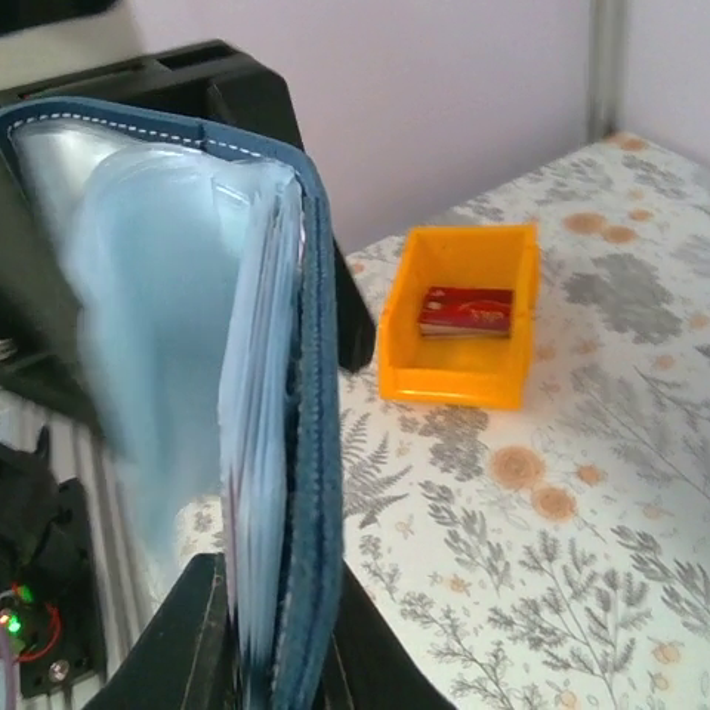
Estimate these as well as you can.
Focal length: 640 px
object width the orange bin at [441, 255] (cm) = 12.4
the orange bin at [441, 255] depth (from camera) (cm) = 63.3
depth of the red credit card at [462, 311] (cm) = 62.1
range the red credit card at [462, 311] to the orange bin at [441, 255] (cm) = 6.0
